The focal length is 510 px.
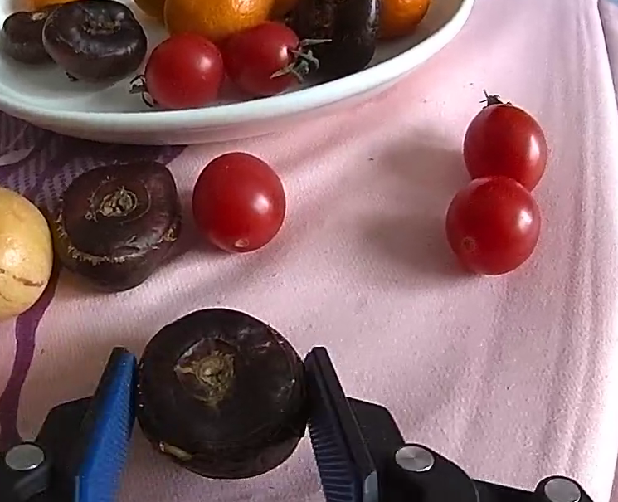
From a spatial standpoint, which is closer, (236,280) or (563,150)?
(236,280)

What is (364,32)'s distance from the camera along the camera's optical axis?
0.584 ft

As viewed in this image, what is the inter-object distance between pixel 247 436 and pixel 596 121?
0.197m

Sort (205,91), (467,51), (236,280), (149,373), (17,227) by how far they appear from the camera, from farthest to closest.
(467,51) > (205,91) > (236,280) > (17,227) > (149,373)

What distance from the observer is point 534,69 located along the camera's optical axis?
22.1 centimetres

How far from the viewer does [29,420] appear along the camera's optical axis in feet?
0.413

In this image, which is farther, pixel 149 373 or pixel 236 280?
pixel 236 280

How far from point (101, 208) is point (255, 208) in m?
0.048

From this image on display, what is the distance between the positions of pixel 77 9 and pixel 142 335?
14.2cm

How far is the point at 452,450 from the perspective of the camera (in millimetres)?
123

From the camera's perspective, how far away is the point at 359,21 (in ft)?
0.579

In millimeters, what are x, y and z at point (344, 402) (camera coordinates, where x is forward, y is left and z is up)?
(98, -8, -30)

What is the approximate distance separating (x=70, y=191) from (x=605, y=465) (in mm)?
183

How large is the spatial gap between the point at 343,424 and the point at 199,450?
32 mm

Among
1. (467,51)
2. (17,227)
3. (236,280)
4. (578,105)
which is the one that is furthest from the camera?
(467,51)

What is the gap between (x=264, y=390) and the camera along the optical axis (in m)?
0.108

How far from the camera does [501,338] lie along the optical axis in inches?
5.60

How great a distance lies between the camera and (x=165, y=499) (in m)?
0.115

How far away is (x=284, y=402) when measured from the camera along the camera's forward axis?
0.108 m

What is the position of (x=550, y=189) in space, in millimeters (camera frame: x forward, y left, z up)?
(174, -91, 22)

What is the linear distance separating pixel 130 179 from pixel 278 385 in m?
0.085

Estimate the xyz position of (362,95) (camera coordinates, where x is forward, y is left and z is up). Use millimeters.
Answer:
(166, -19, 52)

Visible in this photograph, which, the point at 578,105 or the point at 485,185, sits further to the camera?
the point at 578,105
